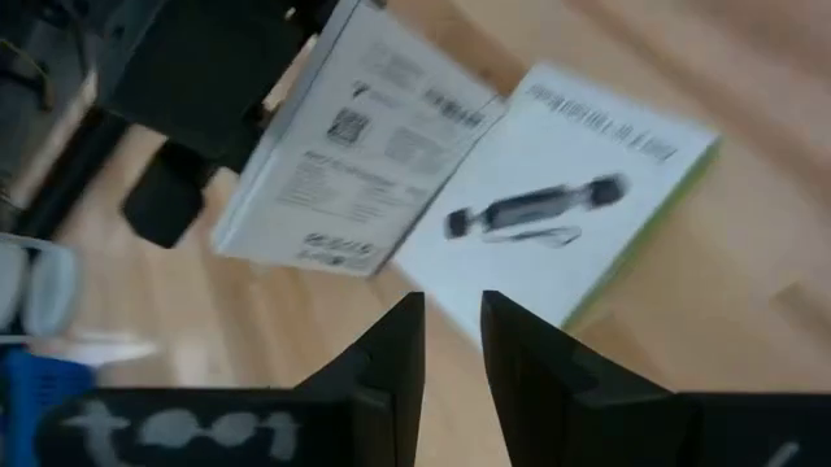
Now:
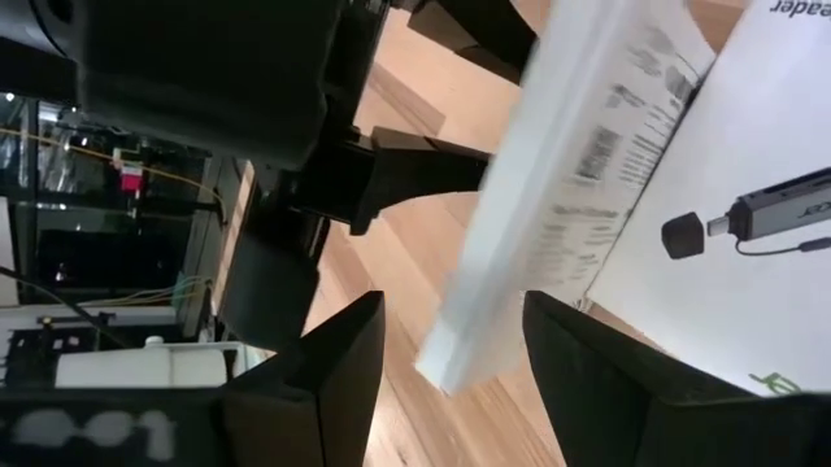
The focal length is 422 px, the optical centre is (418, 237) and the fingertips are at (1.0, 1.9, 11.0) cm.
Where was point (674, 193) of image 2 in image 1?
[464, 190]
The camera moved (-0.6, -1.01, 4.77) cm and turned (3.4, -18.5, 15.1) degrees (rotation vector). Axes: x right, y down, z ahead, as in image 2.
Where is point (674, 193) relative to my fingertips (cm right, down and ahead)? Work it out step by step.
In image 1: (464, 190)
Lens distortion: small
Without the rotation = (464, 190) rotated by (-3.4, 18.5, -15.1) degrees = (598, 182)
Disparity in x = 598 − 674 = -76 px
Pixels from centre = 598 − 418 = 180 px
Depth = (focal length × move right − pixels from centre × move ahead) ÷ disparity = (422 × (-0.6) − 180 × 4.77) ÷ (-76) = (-253.2 − 858.6) ÷ (-76) = -1111.8 ÷ (-76) = 14.6 cm
Right of the camera = (x − centre x) × depth ÷ focal length = (674 − 418) × 14.6 ÷ 422 = 8.9 cm
Down from the camera = (y − centre y) × depth ÷ focal length = (193 − 237) × 14.6 ÷ 422 = -1.5 cm
Offset = (right, down, depth) − fingertips = (8.9, -1.5, 14.6) − (1.0, 1.9, 11.0) = (7.9, -3.4, 3.6) cm
Between the fingers? no
